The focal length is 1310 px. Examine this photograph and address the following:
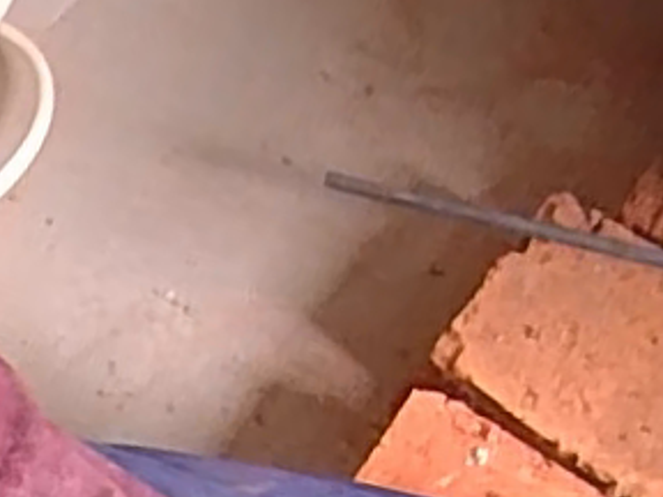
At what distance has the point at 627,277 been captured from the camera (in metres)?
0.564

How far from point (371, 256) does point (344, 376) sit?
0.067 meters

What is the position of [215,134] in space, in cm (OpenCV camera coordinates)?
(-6.1, -6.0, 69.9)

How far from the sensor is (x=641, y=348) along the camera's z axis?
0.555m

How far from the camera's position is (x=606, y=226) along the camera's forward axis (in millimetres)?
574

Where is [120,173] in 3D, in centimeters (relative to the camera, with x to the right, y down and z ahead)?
(-10.9, -3.8, 68.8)

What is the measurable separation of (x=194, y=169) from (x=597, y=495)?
281 millimetres

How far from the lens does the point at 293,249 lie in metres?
0.679

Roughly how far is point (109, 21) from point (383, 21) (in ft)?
0.486

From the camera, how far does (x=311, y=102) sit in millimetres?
709

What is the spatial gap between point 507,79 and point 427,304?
0.137 meters

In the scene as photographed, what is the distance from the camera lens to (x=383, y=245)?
0.677 meters

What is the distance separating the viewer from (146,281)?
0.668 metres

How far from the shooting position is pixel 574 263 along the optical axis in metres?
0.570

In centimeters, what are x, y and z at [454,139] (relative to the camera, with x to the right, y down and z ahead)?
(6.5, -5.8, 69.8)

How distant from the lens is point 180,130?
0.699 m

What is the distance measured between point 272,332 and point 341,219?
0.233ft

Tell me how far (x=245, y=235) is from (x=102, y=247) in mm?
73
